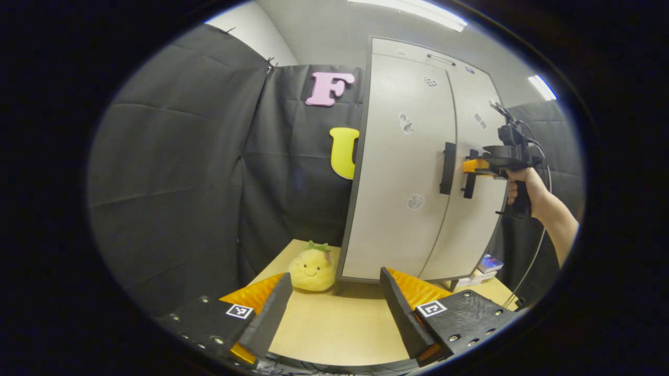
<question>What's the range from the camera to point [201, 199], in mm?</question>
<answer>Approximately 604mm.</answer>
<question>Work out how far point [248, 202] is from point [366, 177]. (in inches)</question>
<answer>Approximately 31.7in.</answer>
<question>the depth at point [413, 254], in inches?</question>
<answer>Approximately 17.4in.</answer>
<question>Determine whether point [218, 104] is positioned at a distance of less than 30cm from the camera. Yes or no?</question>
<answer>No.</answer>
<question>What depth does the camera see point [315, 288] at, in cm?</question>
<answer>Approximately 50.8cm.</answer>
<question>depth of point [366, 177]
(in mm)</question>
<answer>Approximately 425mm.</answer>
